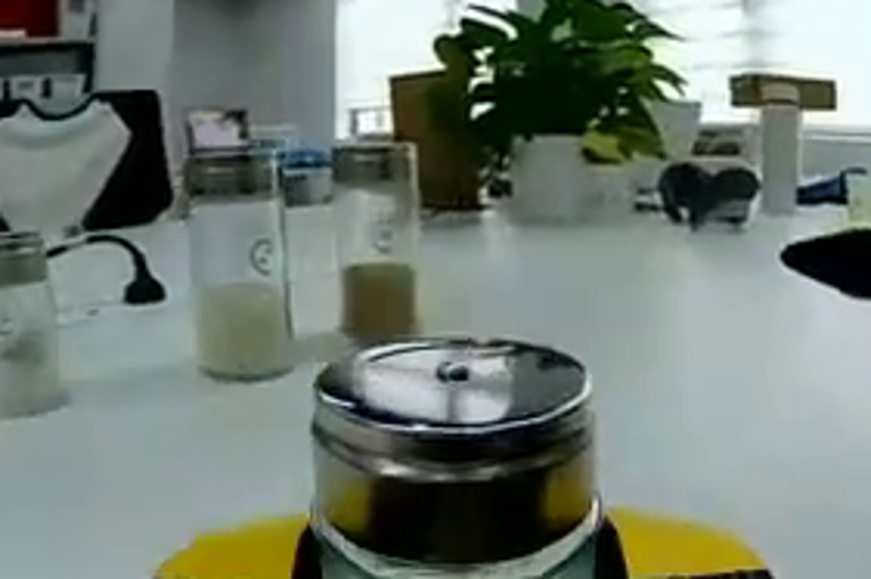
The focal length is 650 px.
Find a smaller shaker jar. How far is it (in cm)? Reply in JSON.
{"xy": [13, 298], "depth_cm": 25.6}
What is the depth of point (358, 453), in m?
0.087
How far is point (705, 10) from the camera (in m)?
2.369
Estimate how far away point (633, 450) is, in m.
0.248
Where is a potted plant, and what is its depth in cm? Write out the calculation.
Pixel: (550, 91)
Edges: (478, 151), (645, 17)
Size in pixels = sqrt((645 - 478)^2 + (151 - 17)^2) = 214 px
True size ≈ 32.9 cm
Distance from the camera = focal length * true size / size in pixels = 650 * 32.9 / 214 = 99.9 cm
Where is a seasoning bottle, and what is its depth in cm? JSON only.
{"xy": [234, 184], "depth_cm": 31.7}
